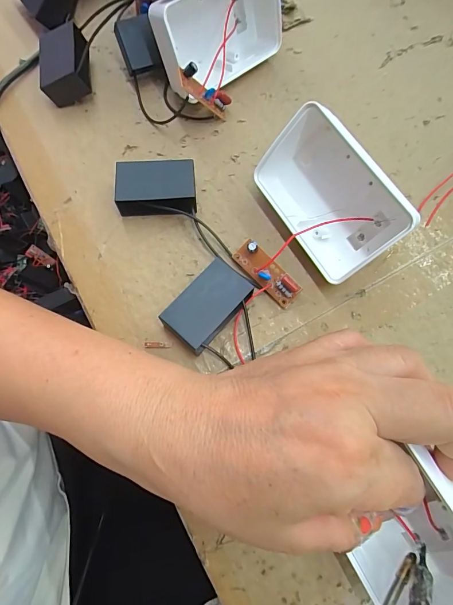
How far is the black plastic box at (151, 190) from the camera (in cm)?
21.0
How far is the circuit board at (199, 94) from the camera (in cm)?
22.1
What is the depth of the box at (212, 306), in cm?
19.0
